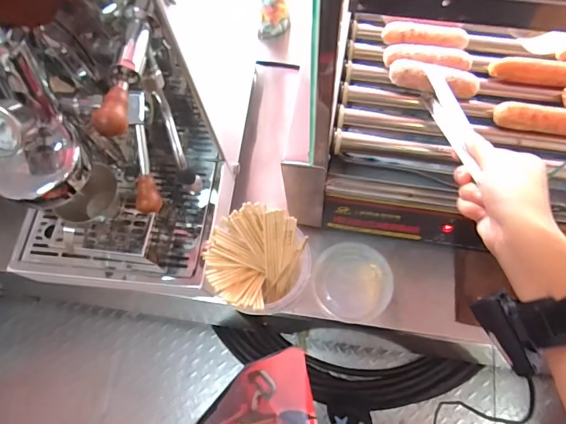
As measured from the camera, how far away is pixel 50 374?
1340 mm

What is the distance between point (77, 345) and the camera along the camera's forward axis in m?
1.368

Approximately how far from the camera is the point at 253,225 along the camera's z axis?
20.09 inches

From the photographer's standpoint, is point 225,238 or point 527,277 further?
point 225,238

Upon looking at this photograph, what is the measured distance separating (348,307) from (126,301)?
1.023 meters

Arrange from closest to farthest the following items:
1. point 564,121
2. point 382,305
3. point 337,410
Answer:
point 564,121 → point 382,305 → point 337,410

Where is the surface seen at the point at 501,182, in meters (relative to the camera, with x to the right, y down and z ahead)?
(0.187, -0.025, 0.344)

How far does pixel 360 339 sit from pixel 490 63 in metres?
0.988

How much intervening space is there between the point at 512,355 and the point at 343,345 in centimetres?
100.8

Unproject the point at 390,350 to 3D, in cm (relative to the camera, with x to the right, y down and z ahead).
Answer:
(34.0, 43.8, 128.3)

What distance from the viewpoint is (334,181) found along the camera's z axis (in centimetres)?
51.1

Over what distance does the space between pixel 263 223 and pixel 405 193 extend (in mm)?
179

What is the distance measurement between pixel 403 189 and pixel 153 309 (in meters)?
1.112

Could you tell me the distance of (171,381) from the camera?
1.285 meters

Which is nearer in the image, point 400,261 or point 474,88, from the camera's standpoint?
point 474,88

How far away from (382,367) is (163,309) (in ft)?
2.403

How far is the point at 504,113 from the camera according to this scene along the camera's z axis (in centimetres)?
47.8

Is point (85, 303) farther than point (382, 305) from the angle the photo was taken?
Yes

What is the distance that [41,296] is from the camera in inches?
55.53

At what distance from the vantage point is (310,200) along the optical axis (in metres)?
0.593

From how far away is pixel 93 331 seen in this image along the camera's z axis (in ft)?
4.511

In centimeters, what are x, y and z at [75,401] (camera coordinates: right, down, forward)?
(-64.8, 59.2, 130.1)

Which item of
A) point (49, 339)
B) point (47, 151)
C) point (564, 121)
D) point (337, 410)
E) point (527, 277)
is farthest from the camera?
point (49, 339)
